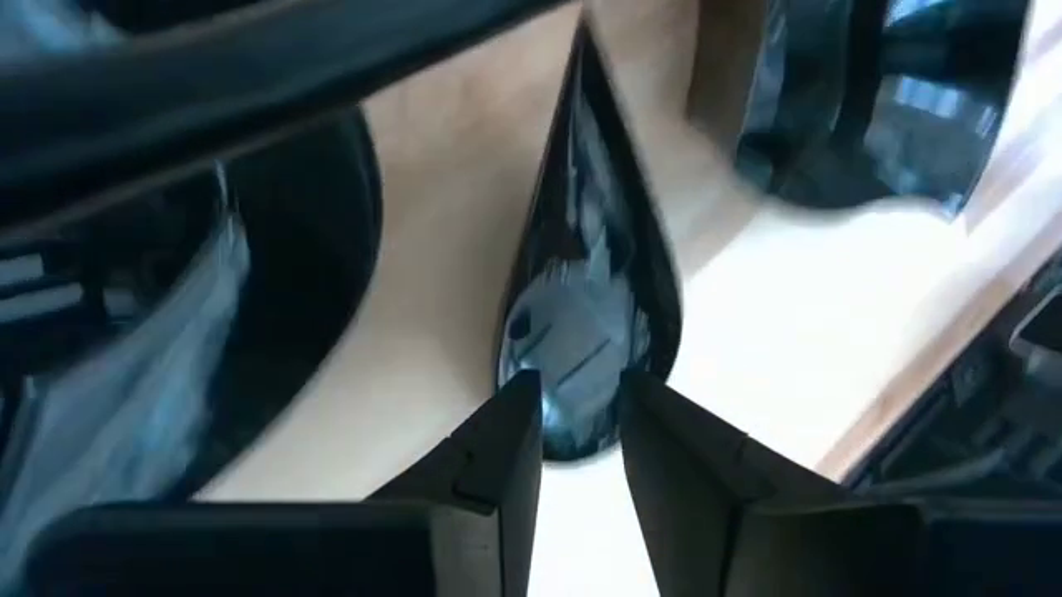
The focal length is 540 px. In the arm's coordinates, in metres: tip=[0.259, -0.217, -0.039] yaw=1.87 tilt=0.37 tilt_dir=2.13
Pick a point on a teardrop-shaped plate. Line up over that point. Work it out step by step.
Teardrop-shaped plate: pixel (579, 315)
Spot straight below the gripper: (558, 374)
Offset right in the image: about 0.004 m
Offset up in the image: about 0.013 m
Image right, in the arm's axes = (cos(yaw), sin(yaw)) = (cos(1.87), sin(1.87)) = (-0.295, 0.956)
Image up, in the arm's axes = (-sin(yaw), cos(yaw)) = (-0.956, -0.295)
Move = offset right * image right + offset up * image up = 0.004 * (-0.295, 0.956) + 0.013 * (-0.956, -0.295) = (-0.014, 0.000) m
Goal = tip + move = (0.259, -0.217) + (-0.014, 0.000) = (0.245, -0.217) m
Distance to move = sqrt((-0.014)^2 + 0.000^2) = 0.014 m
Lined up before the move (within 0.02 m)? 0.014 < 0.02, so yes
